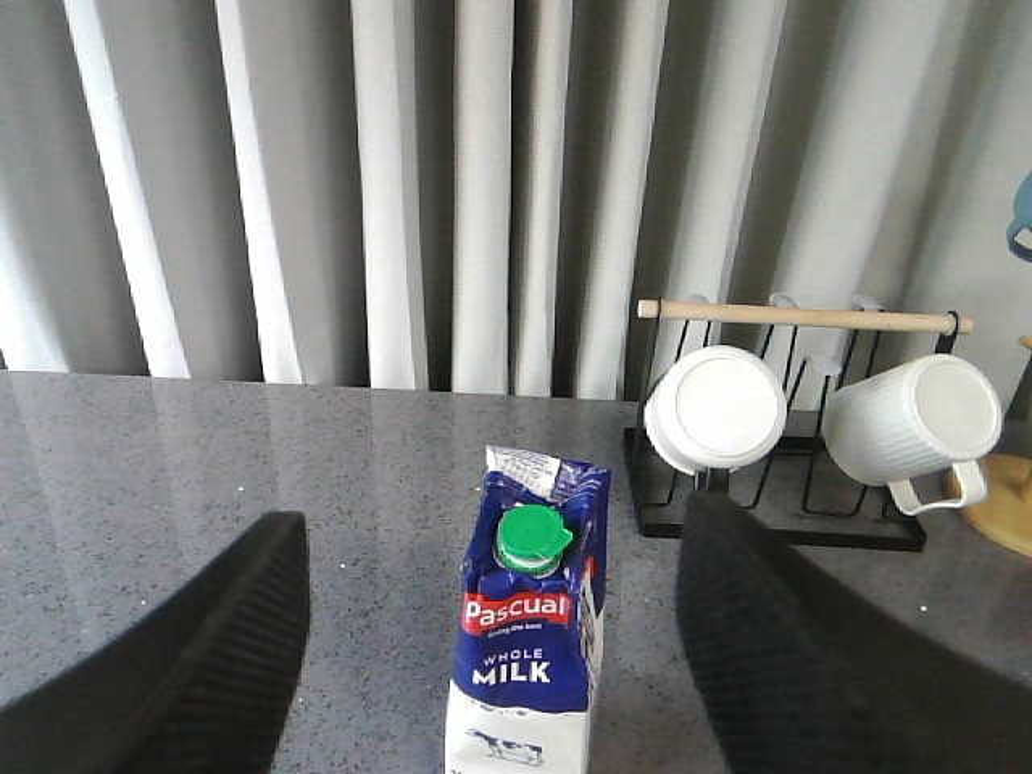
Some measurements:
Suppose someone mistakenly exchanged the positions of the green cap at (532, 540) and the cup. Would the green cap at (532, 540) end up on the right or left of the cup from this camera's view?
right

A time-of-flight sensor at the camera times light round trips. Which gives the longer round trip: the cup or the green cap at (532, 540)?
the cup

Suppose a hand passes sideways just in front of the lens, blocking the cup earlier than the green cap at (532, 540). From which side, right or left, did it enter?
right

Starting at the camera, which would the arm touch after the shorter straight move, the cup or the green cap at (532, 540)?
the green cap

